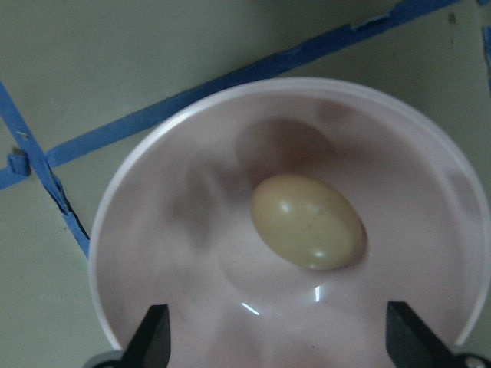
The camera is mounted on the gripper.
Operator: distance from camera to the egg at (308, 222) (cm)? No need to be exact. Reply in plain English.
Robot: In camera coordinates, the egg at (308, 222) has a depth of 16 cm.
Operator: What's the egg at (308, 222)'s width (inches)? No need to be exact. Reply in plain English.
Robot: The breadth of the egg at (308, 222) is about 2 in.
